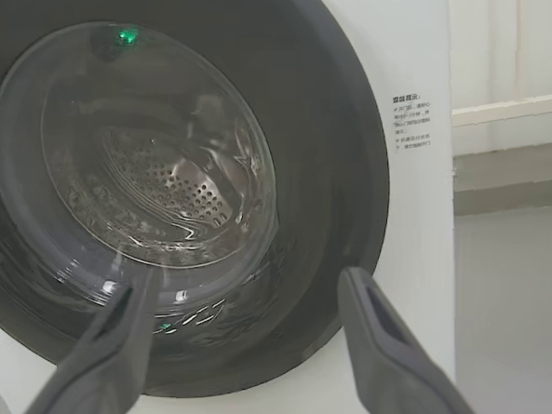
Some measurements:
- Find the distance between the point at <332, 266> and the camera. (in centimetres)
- In camera coordinates, the point at <332, 266> has a depth of 39.7 cm.
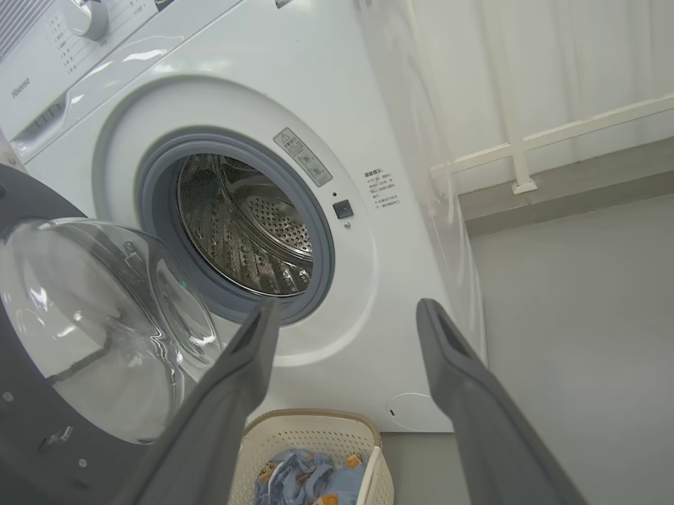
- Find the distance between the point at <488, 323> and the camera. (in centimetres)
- In camera coordinates, the point at <488, 323> has a depth of 78.6 cm.
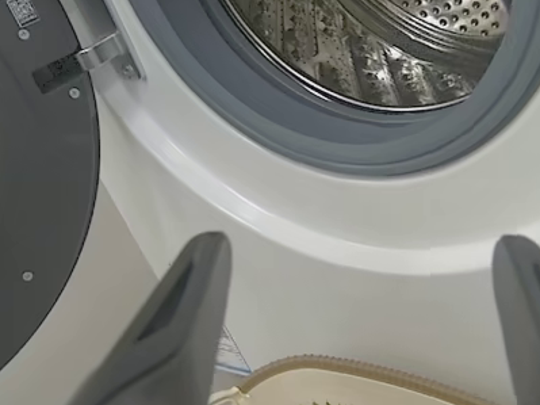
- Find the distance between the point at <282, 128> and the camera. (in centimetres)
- In camera coordinates, the point at <282, 128> has a depth of 48.6 cm.
